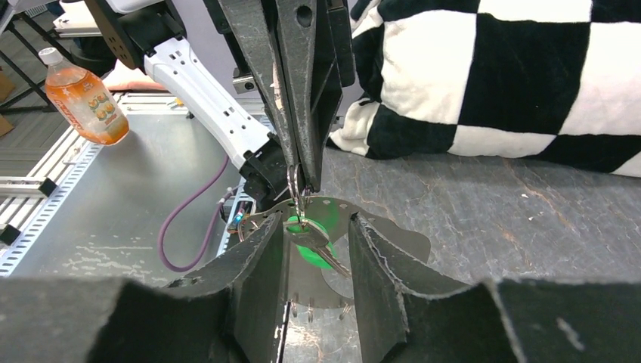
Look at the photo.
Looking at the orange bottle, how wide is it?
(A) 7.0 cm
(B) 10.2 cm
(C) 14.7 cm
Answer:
B
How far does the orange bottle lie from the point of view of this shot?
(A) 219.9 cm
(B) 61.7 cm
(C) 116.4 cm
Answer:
B
